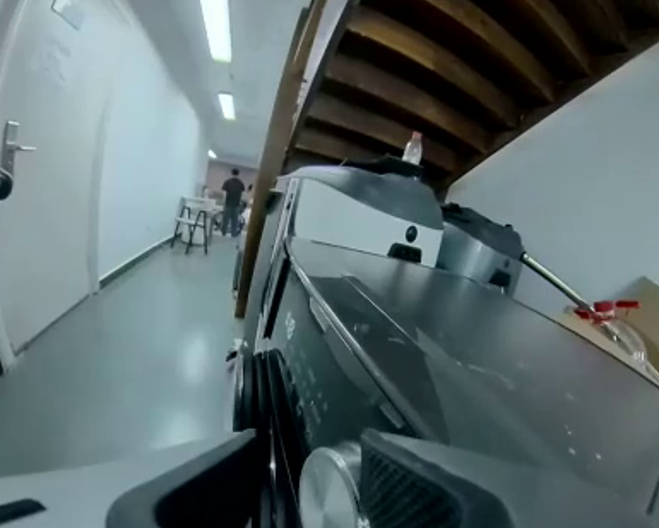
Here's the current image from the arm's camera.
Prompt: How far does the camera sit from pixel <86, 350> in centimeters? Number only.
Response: 98.7

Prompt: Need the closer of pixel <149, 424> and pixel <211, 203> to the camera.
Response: pixel <149, 424>

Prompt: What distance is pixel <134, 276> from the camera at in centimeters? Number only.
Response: 207.1

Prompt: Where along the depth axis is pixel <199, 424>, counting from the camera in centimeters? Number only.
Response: 84.6

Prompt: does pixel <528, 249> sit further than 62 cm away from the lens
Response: Yes.

